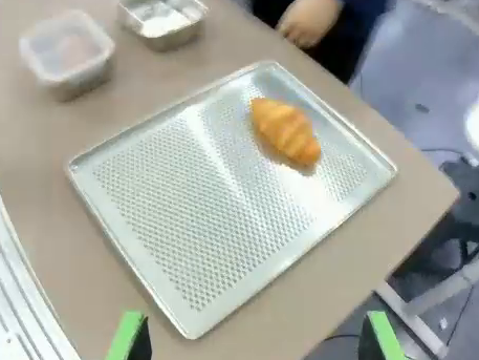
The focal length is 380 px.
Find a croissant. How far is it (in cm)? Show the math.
Pixel: (280, 123)
Edges: (271, 145), (301, 111)
Span in the image = √((301 - 271)² + (145 - 111)²) = 45 px
Physical span ≈ 6.7 cm
Depth = focal length · physical span / span in the image = 380 · 6.7 / 45 = 56.6 cm
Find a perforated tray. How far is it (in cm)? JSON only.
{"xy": [208, 217], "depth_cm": 50.0}
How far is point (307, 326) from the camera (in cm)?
44.9
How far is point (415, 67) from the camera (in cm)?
219.6
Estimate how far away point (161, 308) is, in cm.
42.4
